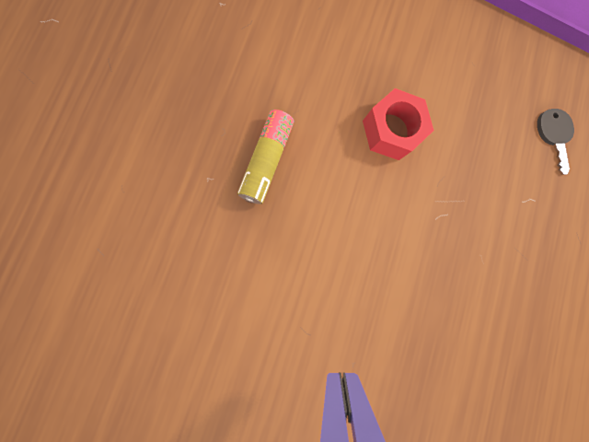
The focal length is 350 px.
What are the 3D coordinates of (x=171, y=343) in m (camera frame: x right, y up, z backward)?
(-0.062, -0.062, -0.179)

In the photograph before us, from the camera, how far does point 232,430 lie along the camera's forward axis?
177mm

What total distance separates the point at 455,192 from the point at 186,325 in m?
0.170

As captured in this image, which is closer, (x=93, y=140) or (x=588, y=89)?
(x=93, y=140)

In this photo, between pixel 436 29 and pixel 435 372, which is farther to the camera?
pixel 436 29

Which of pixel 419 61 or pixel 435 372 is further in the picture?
pixel 419 61

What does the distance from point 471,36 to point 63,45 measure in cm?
24.5

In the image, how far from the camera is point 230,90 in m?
0.202

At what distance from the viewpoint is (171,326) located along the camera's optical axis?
18.0 cm

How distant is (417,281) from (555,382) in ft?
0.330

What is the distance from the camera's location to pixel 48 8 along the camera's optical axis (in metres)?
0.194

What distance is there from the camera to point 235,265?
0.619 ft

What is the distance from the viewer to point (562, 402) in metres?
0.204

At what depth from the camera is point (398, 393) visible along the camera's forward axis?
192 millimetres

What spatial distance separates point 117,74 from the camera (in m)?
0.194

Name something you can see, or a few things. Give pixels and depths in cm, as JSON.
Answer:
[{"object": "battery", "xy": [266, 157], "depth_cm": 18.5}, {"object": "nut", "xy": [408, 114], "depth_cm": 20.7}, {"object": "key", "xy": [557, 133], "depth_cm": 22.5}]

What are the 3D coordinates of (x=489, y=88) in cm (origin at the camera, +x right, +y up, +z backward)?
(12.4, 8.4, -22.6)

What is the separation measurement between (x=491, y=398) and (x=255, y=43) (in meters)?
0.243
